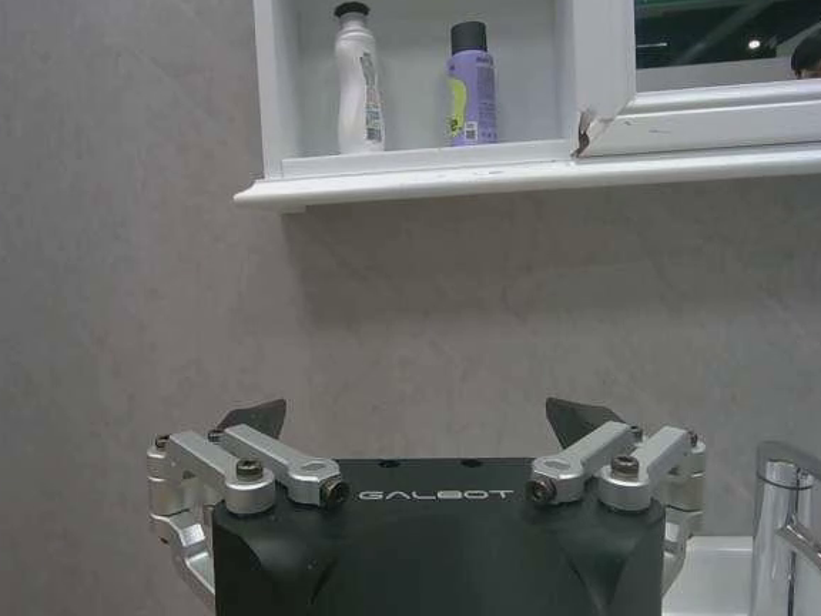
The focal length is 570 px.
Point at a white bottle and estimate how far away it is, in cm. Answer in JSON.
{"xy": [359, 80], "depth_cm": 39.5}
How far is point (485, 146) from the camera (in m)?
0.376
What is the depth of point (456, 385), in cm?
45.9
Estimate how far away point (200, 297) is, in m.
0.478
